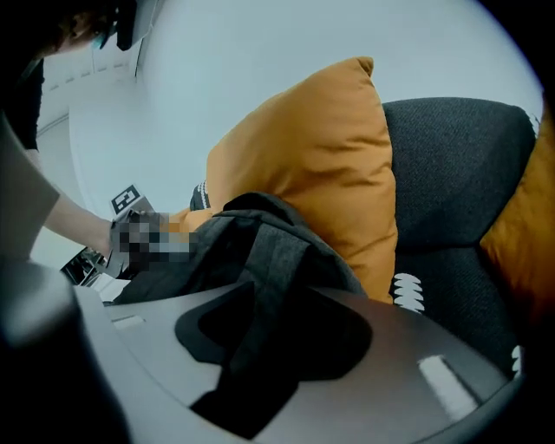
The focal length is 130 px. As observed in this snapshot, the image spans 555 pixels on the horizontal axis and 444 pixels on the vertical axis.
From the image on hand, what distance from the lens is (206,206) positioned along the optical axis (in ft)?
2.297

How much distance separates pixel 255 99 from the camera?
2.176 ft
